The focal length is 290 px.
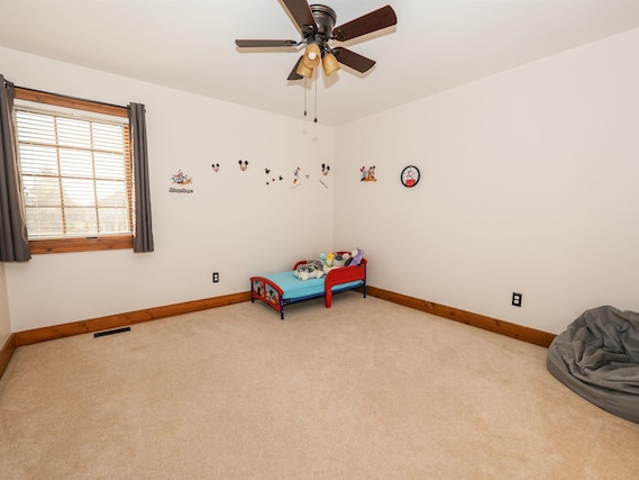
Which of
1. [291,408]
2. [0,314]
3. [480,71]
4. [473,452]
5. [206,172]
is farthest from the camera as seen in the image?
[206,172]

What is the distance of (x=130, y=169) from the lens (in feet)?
9.92

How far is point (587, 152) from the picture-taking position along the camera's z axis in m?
2.49

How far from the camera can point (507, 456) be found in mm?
1531

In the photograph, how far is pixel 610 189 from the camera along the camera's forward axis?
2.41m

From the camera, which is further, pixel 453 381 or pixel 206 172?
pixel 206 172

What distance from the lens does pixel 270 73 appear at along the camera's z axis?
2879 mm

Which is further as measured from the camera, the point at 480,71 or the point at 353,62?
the point at 480,71

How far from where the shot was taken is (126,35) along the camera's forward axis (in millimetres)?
2254

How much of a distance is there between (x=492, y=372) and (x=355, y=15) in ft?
9.23

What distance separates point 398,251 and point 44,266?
3.84 metres

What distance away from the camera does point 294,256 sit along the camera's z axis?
14.7ft

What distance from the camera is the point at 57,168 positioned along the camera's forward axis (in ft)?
8.84

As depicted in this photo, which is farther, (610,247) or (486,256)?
(486,256)

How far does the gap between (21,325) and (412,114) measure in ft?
15.2

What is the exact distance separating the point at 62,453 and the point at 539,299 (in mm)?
3665

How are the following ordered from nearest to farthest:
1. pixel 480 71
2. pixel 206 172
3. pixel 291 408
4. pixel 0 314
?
1. pixel 291 408
2. pixel 0 314
3. pixel 480 71
4. pixel 206 172

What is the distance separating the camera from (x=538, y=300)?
2.81 meters

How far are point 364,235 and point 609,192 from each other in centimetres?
259

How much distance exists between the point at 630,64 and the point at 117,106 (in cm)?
442

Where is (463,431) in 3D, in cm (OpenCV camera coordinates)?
(82, 109, 171)

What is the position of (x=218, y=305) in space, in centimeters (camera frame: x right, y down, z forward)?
(-130, 83, 371)

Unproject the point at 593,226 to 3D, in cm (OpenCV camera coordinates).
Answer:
(225, -11, 249)
